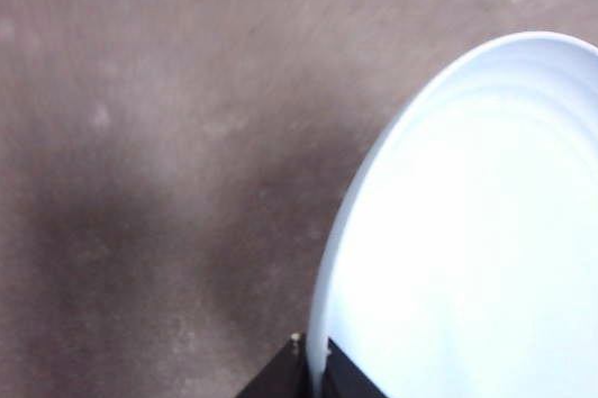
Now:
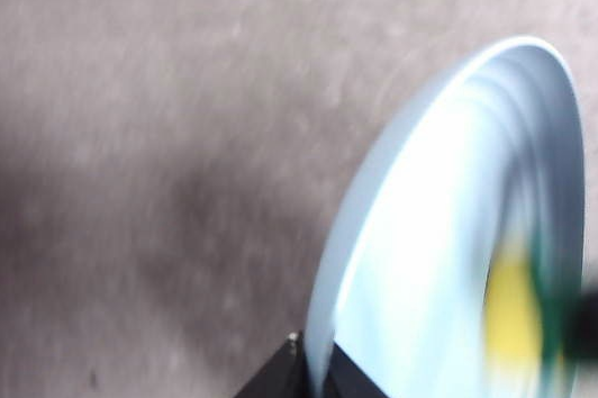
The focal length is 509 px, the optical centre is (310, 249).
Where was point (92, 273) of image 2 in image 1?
hidden
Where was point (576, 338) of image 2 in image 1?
out of view
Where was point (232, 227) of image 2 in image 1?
hidden
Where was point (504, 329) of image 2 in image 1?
out of view
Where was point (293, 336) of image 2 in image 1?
on the gripper
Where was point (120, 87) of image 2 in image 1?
hidden
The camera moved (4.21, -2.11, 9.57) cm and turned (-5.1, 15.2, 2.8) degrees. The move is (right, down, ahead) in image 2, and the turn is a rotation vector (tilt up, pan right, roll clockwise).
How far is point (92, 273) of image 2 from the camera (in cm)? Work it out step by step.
In image 1: hidden, so can't triangulate
Depth by eye ≈ 22.7 cm
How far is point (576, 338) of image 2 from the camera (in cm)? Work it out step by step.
In image 1: out of view, so can't triangulate
Depth by eye ≈ 21.1 cm
